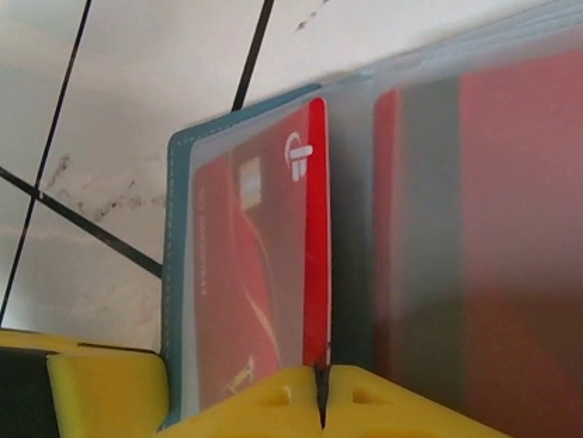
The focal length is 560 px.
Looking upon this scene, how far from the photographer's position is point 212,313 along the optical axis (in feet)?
0.438

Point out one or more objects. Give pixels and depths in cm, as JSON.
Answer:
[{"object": "red card", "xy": [316, 233], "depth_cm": 10.6}]

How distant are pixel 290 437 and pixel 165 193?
0.351ft

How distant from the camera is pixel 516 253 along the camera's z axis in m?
0.092

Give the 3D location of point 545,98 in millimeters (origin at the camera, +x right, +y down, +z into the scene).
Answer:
(43, -20, 92)

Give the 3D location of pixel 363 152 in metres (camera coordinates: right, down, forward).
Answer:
(0.015, -0.014, 0.118)

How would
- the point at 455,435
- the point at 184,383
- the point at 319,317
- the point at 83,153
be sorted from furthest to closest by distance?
the point at 83,153, the point at 184,383, the point at 319,317, the point at 455,435

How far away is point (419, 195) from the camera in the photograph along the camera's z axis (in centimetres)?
10.6

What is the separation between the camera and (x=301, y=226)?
11.0 centimetres

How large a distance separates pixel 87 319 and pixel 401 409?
0.442 ft

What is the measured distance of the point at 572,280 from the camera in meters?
0.086

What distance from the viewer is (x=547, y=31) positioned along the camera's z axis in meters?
0.094

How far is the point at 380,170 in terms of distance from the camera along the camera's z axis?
0.114 metres

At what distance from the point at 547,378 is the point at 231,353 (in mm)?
67

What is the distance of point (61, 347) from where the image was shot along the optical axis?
13.0 centimetres

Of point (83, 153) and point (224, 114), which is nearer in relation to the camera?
point (224, 114)

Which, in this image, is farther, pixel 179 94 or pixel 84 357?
pixel 179 94

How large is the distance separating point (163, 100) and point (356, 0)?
0.071 metres
